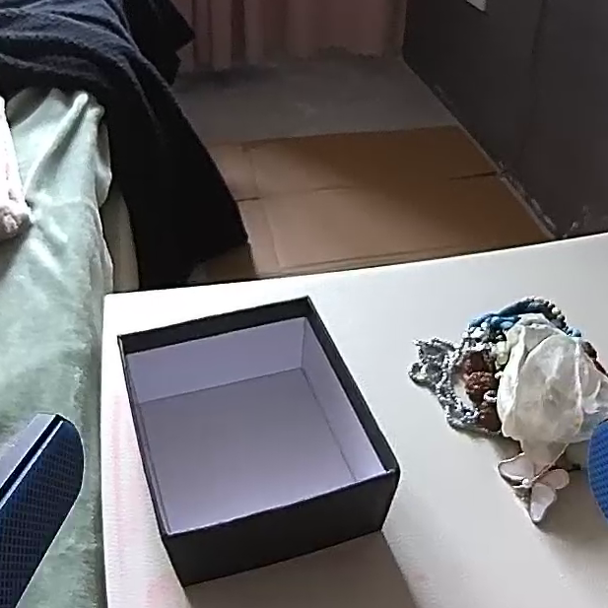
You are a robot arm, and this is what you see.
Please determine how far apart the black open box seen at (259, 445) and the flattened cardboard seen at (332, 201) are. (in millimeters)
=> 959 millimetres
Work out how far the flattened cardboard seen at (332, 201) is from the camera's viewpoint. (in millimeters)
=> 1245 millimetres
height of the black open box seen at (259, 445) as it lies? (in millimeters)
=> 58 millimetres
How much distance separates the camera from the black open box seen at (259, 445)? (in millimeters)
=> 306 millimetres
